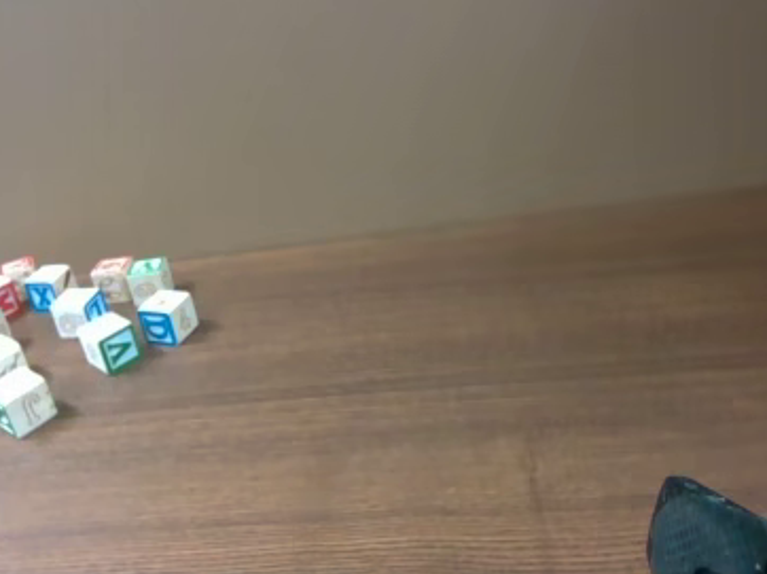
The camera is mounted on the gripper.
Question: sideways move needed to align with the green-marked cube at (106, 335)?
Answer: left 15 cm

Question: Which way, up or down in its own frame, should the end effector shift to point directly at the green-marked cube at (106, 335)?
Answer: down

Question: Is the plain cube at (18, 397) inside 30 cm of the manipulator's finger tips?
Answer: no

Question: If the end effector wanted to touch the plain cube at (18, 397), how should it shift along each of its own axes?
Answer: left 19 cm, then down 19 cm, then forward 28 cm

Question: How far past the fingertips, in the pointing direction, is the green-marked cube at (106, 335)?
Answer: about 34 cm

